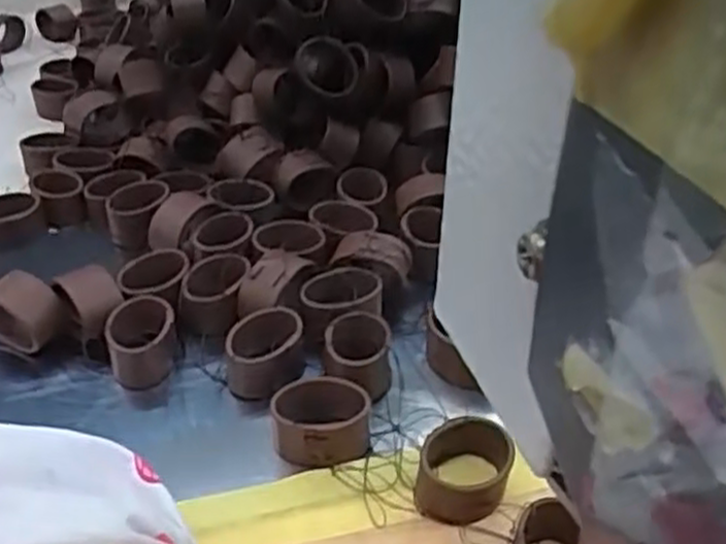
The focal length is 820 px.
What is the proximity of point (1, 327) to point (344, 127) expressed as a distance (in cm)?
18.7

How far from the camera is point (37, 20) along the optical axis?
0.61m

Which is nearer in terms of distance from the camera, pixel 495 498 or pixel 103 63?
pixel 495 498

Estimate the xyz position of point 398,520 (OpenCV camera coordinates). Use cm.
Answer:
(1.1, 7.6, 25.2)

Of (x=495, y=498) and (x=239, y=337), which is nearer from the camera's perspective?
(x=495, y=498)

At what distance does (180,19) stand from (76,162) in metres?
0.10

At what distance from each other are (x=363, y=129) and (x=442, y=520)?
0.22 m

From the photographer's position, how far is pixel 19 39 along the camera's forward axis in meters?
0.61

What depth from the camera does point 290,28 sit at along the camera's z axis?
0.41 m

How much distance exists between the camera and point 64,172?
41.0 centimetres

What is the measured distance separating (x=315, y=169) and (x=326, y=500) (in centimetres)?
18.1

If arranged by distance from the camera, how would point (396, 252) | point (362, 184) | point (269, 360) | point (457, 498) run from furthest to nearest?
point (362, 184) > point (396, 252) > point (269, 360) > point (457, 498)

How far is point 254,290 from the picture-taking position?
12.59 inches

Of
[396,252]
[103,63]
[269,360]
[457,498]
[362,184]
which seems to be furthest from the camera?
[103,63]

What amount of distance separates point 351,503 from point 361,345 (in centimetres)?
5.8

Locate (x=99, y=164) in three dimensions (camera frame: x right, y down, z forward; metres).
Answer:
(-0.135, -0.055, 0.421)

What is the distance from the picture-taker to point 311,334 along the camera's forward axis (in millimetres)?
296

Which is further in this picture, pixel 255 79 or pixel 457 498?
pixel 255 79

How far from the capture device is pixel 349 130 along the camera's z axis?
0.41 metres

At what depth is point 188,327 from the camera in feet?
1.04

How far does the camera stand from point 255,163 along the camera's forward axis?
393mm

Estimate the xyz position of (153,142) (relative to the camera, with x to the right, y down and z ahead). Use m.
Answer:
(-0.108, -0.067, 0.422)

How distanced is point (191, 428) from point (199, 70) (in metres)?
0.23
